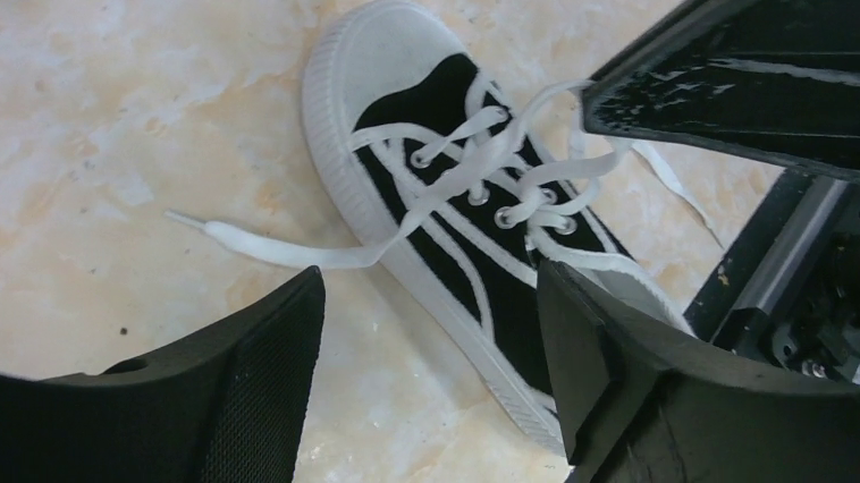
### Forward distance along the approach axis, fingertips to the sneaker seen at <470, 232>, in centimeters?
4.0

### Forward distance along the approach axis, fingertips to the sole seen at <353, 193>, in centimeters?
6.5

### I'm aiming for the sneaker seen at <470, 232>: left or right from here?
right

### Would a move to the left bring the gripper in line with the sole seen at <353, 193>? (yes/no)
yes

